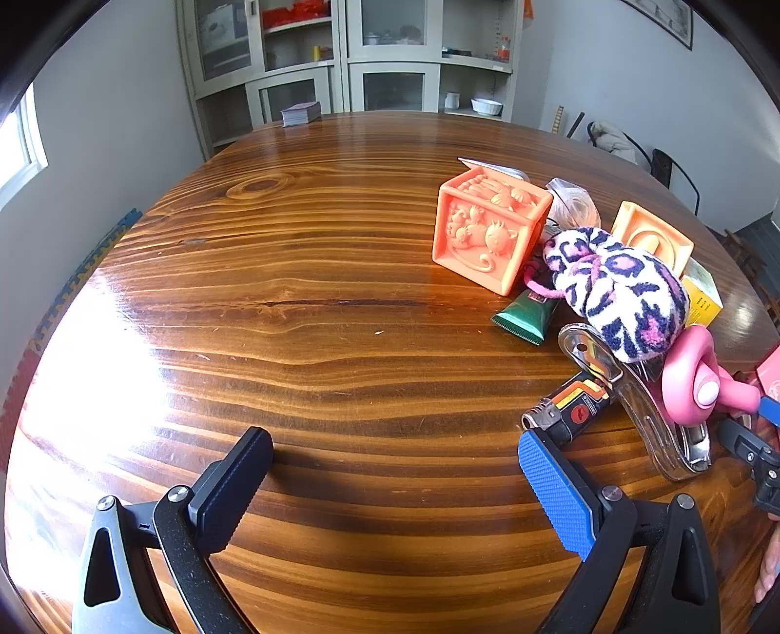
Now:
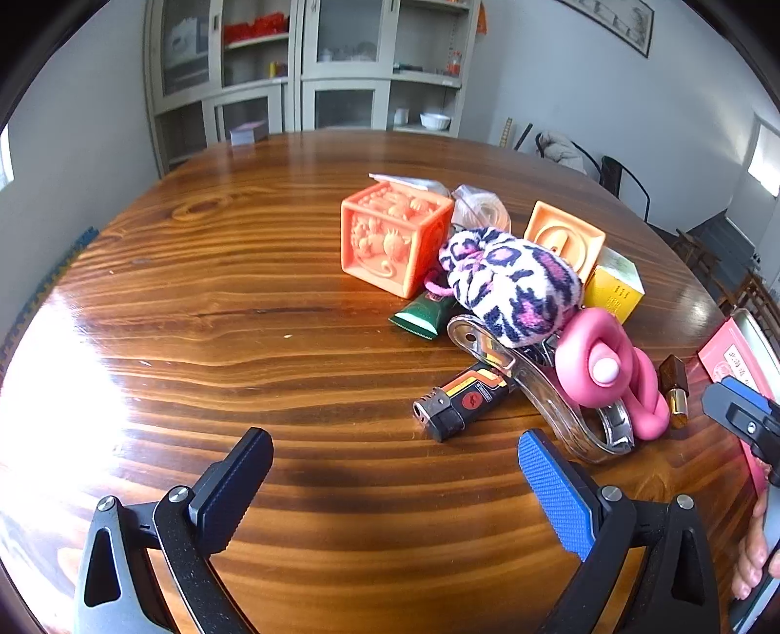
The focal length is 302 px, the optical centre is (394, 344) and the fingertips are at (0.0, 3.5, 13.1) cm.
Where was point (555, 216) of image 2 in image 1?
[648, 220]
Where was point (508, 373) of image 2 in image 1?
[610, 385]
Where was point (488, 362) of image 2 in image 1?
[591, 372]
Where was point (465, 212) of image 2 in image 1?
[558, 206]
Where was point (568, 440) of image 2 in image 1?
[659, 458]
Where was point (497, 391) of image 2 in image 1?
[600, 404]
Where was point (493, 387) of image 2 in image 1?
[598, 400]
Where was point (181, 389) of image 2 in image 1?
[251, 390]
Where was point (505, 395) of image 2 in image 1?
[606, 408]
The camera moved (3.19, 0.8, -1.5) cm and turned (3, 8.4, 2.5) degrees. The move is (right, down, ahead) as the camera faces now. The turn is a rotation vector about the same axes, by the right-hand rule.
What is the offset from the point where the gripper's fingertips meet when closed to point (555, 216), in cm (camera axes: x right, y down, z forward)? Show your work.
Same point in image 1: (648, 220)
Lens distortion: too large to triangulate
Depth ≈ 18.5 cm
Right of the camera ≈ 11.9 cm
Down from the camera ≈ -9.4 cm
From the fingertips = (right, down, depth) − fingertips = (11.9, -9.4, 18.5) − (0.0, 3.5, 13.1) = (11.9, -12.9, 5.4) cm
Would closing now pinch that exact spot? no
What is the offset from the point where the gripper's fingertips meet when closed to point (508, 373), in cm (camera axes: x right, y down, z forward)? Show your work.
Same point in image 1: (610, 385)
Lens distortion: too large to triangulate
Depth ≈ 15.3 cm
Right of the camera ≈ 6.1 cm
Down from the camera ≈ 1.6 cm
From the fingertips = (right, down, depth) − fingertips = (6.1, 1.6, 15.3) − (0.0, 3.5, 13.1) = (6.1, -1.9, 2.2) cm
Would closing now pinch that exact spot? no
